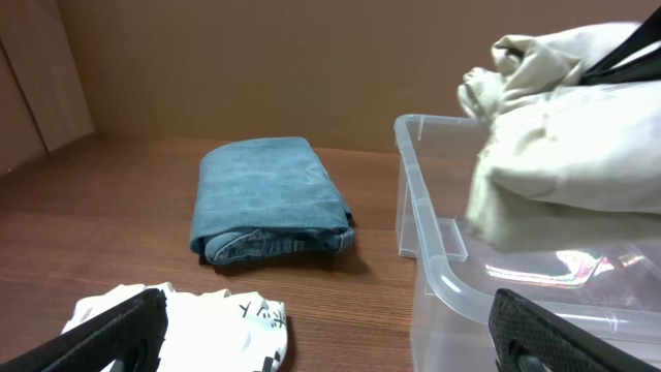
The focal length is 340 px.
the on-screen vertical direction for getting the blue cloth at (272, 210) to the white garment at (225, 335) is down
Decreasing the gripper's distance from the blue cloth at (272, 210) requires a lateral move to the left.
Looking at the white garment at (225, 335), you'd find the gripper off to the right in this shot.
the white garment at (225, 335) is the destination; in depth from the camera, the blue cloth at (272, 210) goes closer
